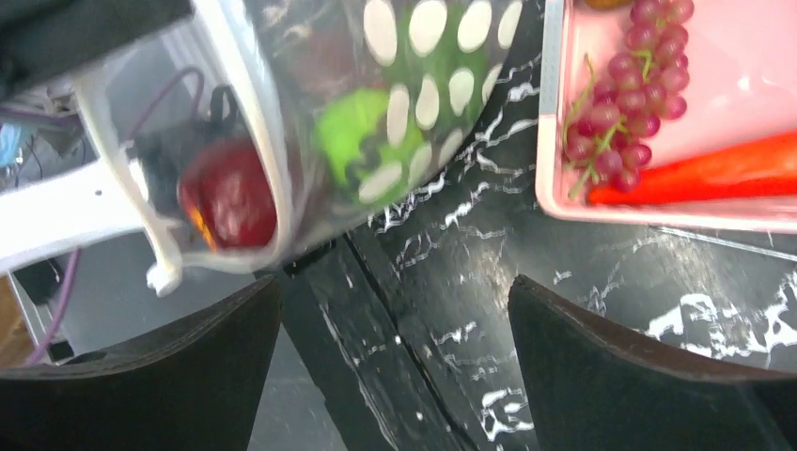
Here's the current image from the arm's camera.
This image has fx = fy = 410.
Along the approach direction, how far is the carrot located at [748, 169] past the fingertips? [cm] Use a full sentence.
The along-axis distance from the fingertips to the carrot located at [748, 169] works out to 11.1 centimetres.
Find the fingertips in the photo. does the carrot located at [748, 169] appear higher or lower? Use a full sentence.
The carrot located at [748, 169] is higher in the photo.
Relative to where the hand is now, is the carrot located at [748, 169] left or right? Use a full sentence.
For alignment with the carrot located at [748, 169], the direction of travel is right.
